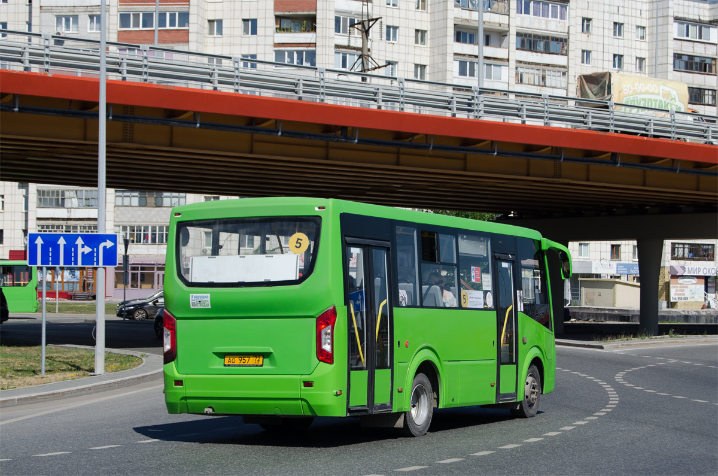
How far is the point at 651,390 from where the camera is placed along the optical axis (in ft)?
59.0

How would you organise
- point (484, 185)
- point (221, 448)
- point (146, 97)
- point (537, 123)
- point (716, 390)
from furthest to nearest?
point (537, 123) > point (484, 185) > point (146, 97) > point (716, 390) > point (221, 448)

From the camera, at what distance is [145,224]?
2950 inches

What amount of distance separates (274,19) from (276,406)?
6581 centimetres

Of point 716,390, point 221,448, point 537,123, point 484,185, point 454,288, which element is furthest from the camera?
point 537,123

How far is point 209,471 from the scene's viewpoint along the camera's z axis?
27.7 ft

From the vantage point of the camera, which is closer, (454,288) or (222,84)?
(454,288)

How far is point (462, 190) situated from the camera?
35938 millimetres

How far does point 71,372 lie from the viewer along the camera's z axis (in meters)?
19.7

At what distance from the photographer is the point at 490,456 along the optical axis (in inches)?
383

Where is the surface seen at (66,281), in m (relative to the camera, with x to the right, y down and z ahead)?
(-24.05, 3.54, 74.81)

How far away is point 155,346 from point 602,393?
16.0 metres

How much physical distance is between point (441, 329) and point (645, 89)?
29946mm

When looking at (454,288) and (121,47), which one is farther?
(121,47)

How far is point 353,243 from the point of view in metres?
10.1

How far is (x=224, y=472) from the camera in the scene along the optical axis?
8.39 meters

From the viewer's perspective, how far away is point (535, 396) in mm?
13836

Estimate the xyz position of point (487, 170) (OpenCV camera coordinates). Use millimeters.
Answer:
(4429, -2313, 31438)

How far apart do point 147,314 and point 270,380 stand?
38328 mm

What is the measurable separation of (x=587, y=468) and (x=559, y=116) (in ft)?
76.1

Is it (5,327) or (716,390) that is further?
(5,327)

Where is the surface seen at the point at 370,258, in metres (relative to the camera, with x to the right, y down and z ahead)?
(0.13, 0.23, 10.42)

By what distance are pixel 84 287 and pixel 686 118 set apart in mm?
53036
